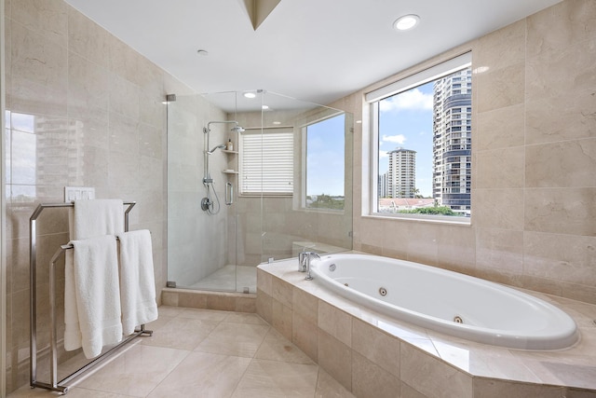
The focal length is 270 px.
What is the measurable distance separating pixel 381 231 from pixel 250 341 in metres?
1.60

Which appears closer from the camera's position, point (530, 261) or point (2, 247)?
point (2, 247)

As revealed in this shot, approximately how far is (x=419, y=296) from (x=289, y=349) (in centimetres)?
109

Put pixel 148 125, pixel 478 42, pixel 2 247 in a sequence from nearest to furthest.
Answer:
pixel 2 247 < pixel 478 42 < pixel 148 125

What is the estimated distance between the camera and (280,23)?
5.90ft

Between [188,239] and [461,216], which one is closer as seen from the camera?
[461,216]

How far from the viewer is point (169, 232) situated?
2.62m

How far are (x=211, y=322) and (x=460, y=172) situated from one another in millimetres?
2435

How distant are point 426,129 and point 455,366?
210cm

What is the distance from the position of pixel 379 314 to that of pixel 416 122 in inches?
77.0

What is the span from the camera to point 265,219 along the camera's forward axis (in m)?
2.75

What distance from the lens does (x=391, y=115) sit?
2.82m

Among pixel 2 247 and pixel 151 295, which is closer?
pixel 2 247

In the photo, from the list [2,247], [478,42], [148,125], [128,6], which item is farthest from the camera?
[148,125]

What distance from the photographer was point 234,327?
215cm

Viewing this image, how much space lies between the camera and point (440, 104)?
239cm

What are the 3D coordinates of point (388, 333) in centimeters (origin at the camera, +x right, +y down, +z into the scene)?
(41, 61, 121)

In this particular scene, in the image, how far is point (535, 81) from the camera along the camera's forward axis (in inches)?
67.2

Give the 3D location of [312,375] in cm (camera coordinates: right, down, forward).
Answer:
(8, 103, 156)

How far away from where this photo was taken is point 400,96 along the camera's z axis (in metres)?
2.72

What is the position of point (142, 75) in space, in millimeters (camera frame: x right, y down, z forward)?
(-1328, -1047, 2270)

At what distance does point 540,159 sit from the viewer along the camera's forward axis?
168 centimetres

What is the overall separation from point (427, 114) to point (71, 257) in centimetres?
289
